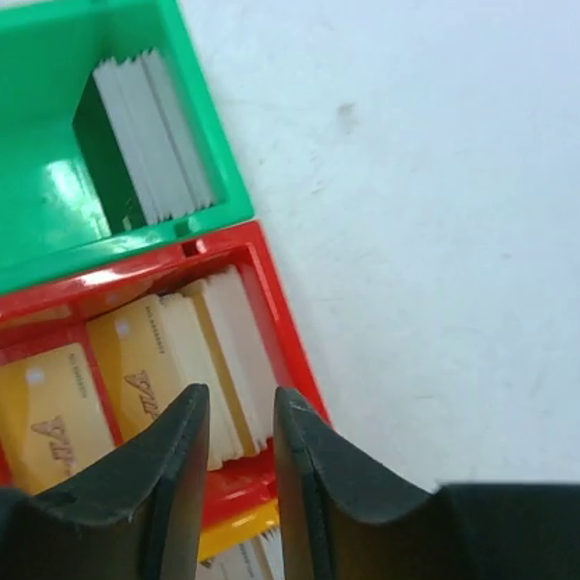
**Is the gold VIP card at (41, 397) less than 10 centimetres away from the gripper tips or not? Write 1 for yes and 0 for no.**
0

